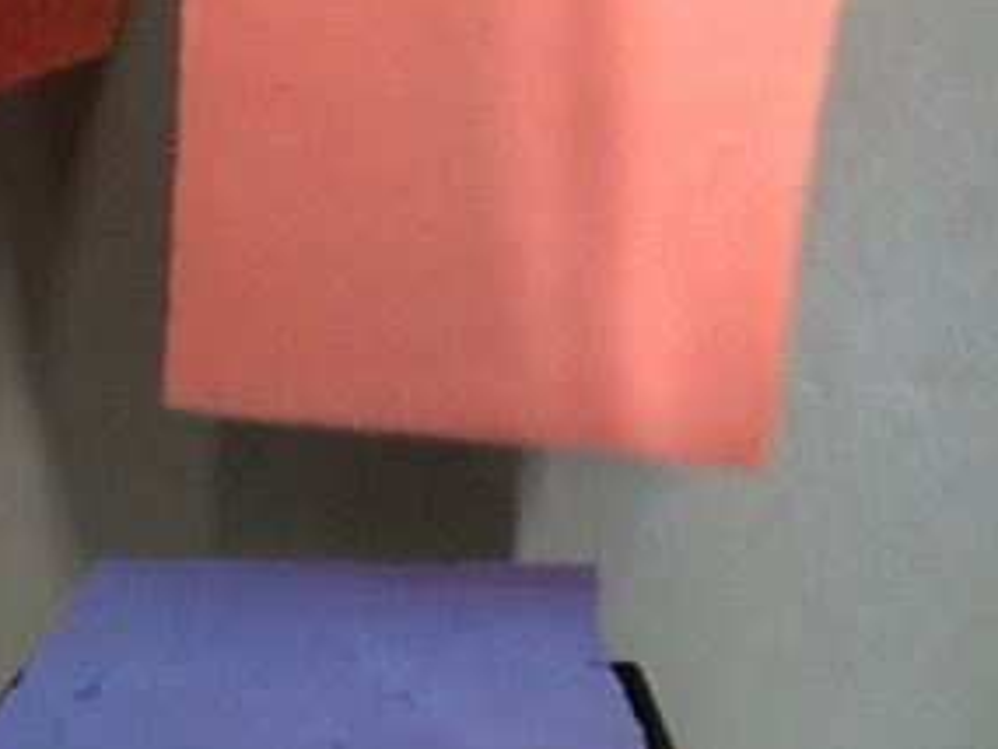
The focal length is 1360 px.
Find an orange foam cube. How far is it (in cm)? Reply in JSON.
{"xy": [506, 75], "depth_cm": 12.6}
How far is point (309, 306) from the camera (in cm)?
13.4
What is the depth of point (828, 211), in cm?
18.4
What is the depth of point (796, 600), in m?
0.20
